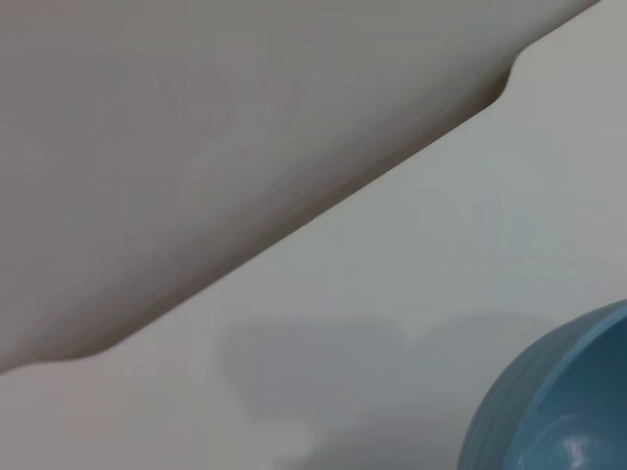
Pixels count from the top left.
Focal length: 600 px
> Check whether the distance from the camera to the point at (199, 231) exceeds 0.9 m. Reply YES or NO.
NO
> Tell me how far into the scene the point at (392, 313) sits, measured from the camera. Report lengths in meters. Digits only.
0.342
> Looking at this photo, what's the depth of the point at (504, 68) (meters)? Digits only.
0.466
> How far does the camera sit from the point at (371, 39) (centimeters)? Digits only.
34.3
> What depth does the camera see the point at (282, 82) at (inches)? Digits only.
12.8
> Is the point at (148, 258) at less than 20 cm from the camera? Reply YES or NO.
NO
